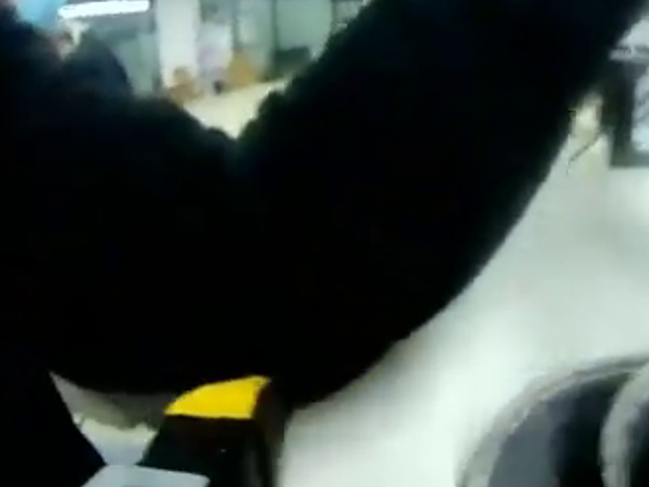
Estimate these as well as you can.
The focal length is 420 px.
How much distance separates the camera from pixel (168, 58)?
407.0 centimeters

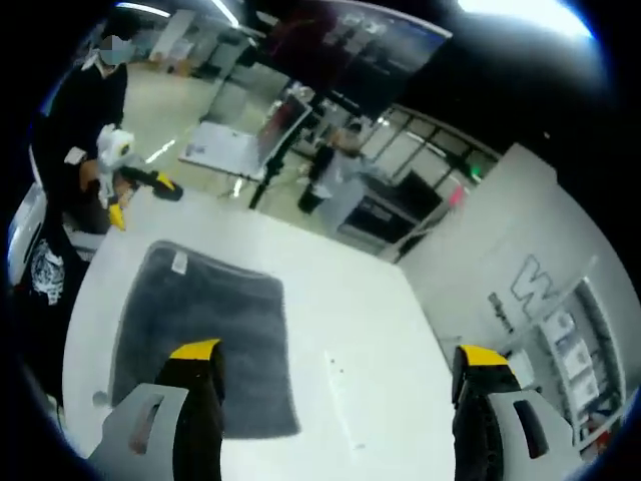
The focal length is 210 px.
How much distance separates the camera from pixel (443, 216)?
239.2 centimeters

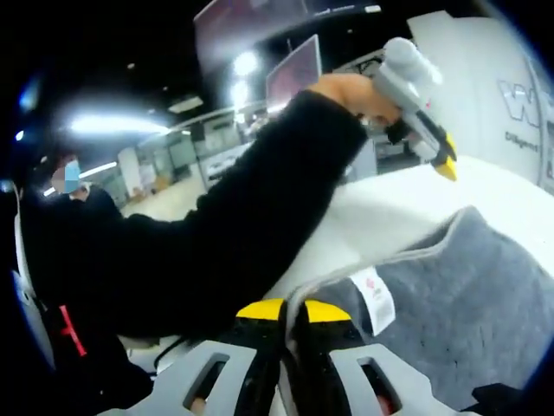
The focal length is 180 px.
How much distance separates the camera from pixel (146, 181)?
344.7 centimeters

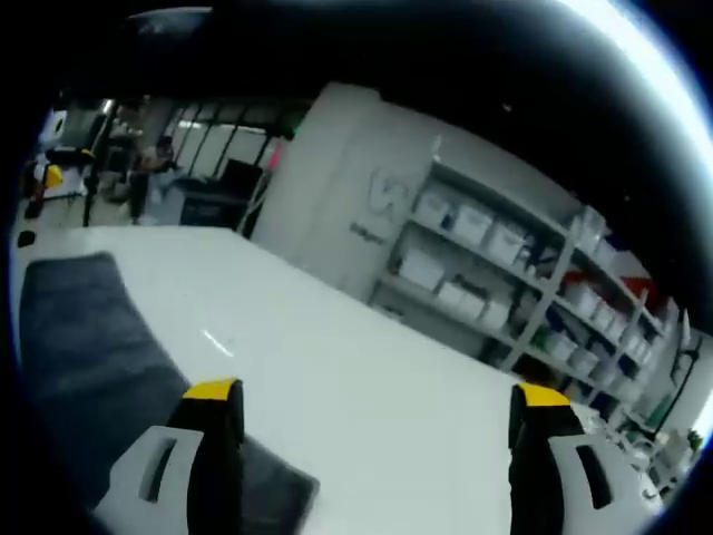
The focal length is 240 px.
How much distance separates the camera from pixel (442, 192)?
236.2 centimeters

